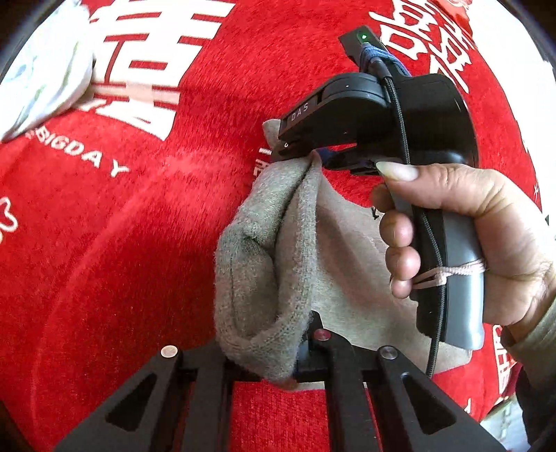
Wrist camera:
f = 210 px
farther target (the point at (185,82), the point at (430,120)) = point at (185,82)
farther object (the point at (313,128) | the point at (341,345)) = point at (313,128)
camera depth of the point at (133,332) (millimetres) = 105
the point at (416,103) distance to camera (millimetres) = 67
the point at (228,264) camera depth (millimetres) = 91
